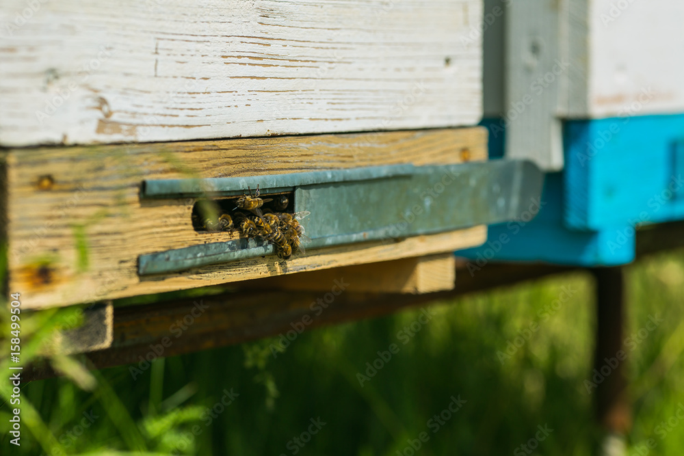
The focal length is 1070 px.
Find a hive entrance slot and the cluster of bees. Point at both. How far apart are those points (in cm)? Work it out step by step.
Hive entrance slot: pixel (228, 205), depth ≈ 59.2 cm
Cluster of bees: pixel (262, 223), depth ≈ 57.4 cm
Offset across the image ≈ 2.3 cm
Depth offset = 59.2 − 57.4 = 1.8 cm
Distance = √(offset across the image² + depth offset²) = √(2.3² + 1.8²) = 2.9 cm
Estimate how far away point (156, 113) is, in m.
0.54
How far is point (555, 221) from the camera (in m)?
0.81
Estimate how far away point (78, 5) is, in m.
0.51
